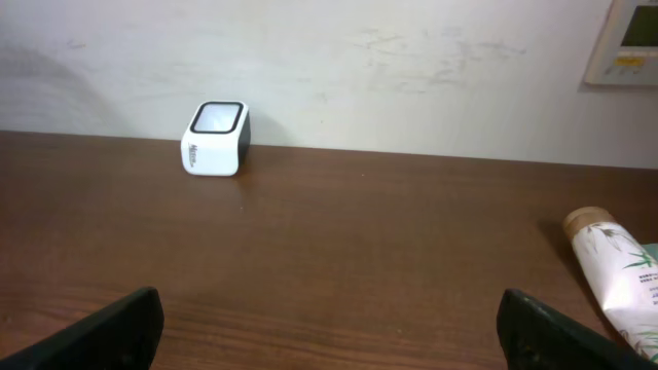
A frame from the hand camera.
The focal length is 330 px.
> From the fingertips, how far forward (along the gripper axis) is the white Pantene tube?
Approximately 178 mm
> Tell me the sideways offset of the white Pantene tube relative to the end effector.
Right 273 mm
